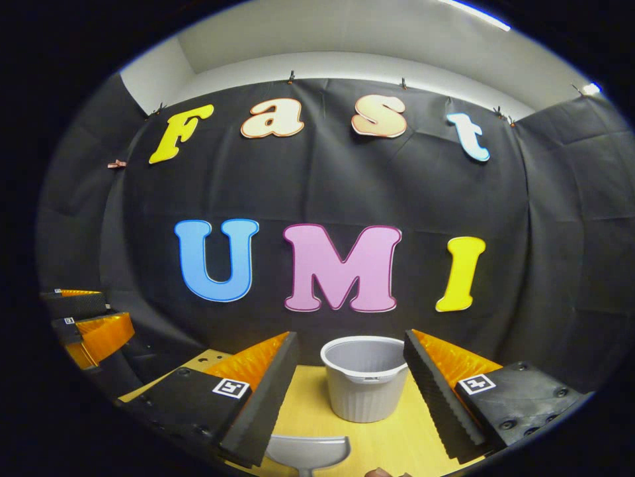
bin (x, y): x=362, y=387
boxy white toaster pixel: Boxy white toaster not found.
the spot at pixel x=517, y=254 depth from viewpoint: 63.4 centimeters.
